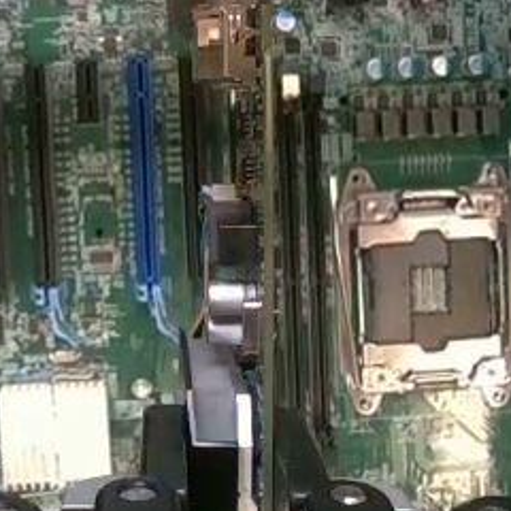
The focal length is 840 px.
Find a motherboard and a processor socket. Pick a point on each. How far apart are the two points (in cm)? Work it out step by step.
Motherboard: at (47, 143), depth ≈ 33.9 cm
Processor socket: at (426, 262), depth ≈ 34.4 cm
Difference across the image ≈ 16.2 cm
Depth difference = 34.4 - 33.9 = 0.5 cm
Straight-line distance = √(difference across the image² + depth difference²) = √(16.2² + 0.5²) = 16.2 cm
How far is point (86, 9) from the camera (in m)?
0.339
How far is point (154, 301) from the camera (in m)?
0.341
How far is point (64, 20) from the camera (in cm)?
33.9
